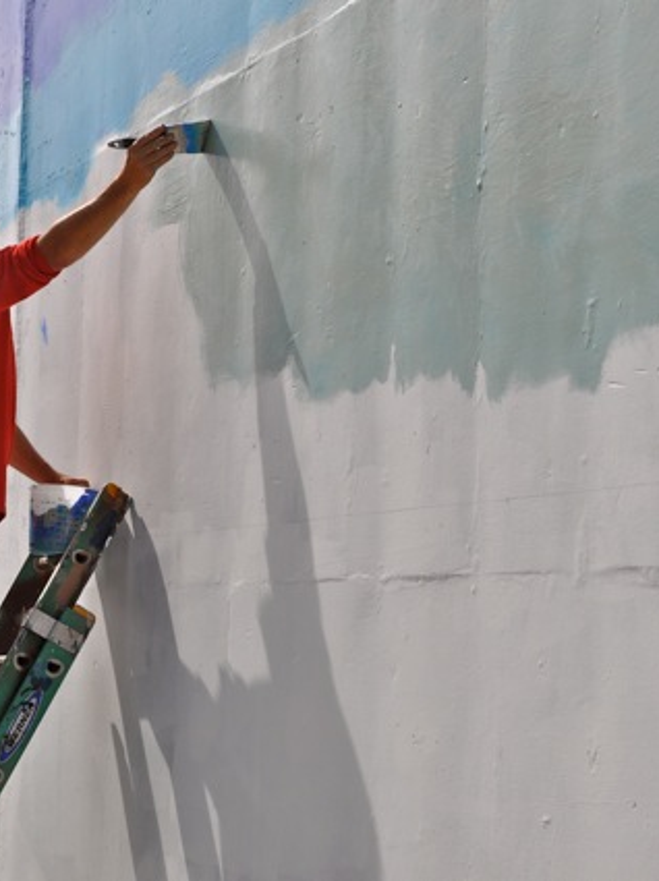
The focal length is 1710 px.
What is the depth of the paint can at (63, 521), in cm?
403.5
